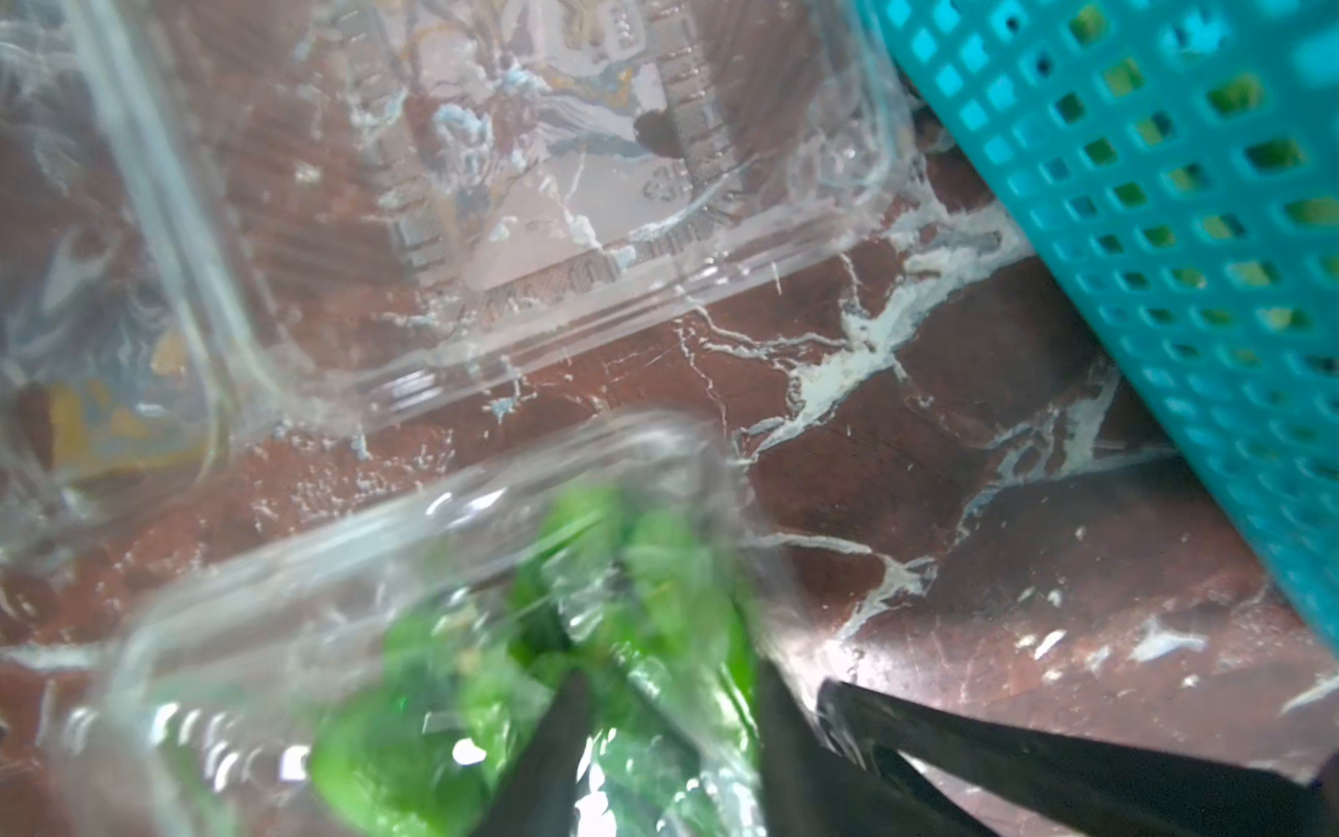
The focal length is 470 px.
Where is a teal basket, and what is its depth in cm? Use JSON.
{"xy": [1141, 120], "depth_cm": 8.6}
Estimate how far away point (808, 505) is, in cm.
15.0
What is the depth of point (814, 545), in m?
0.151
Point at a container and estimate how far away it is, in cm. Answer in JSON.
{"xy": [443, 190], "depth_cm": 14.0}
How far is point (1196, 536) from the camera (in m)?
0.154
